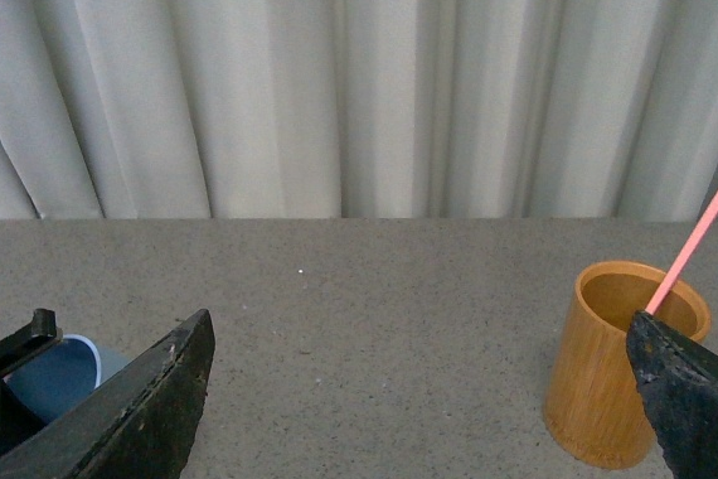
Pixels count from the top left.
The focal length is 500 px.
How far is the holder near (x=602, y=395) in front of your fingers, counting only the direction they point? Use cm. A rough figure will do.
15 cm
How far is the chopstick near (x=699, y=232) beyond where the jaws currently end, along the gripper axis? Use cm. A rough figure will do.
20 cm
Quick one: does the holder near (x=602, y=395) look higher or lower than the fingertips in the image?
lower
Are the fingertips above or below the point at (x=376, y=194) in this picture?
below
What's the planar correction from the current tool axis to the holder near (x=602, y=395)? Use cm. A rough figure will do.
right: 15 cm, then down: 20 cm
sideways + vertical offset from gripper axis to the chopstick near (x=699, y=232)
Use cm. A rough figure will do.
right: 21 cm, then down: 11 cm
